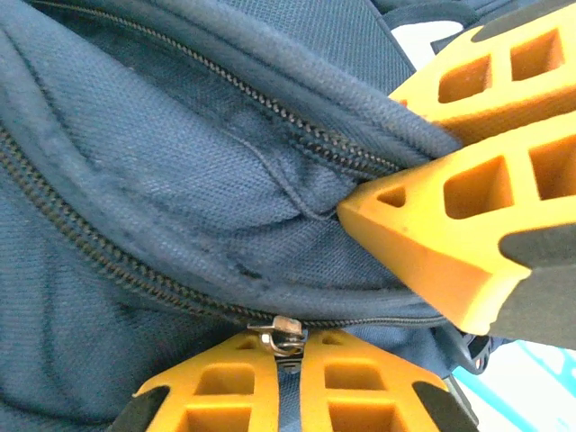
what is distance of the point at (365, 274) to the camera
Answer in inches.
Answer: 3.2 in
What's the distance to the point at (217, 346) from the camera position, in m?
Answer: 0.078 m
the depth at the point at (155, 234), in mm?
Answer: 63 mm
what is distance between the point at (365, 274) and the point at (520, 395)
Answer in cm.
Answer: 25.7 cm
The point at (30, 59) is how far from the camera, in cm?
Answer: 6.1 cm
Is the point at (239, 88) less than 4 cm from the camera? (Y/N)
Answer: N
